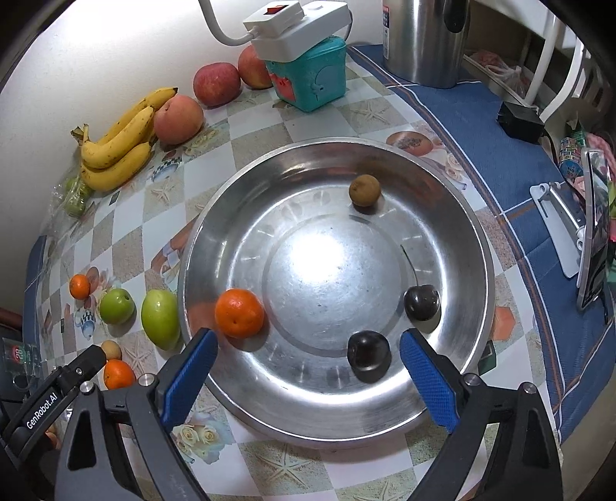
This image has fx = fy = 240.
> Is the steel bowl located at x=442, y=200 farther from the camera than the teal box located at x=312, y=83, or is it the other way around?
the teal box
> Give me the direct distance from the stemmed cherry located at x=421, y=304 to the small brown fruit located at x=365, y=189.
3.9 in
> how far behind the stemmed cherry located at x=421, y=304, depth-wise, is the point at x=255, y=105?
4.7 in
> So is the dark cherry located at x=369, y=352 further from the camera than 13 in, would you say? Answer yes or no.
no
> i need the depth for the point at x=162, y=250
8.6 in
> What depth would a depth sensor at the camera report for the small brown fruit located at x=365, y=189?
7.0 in
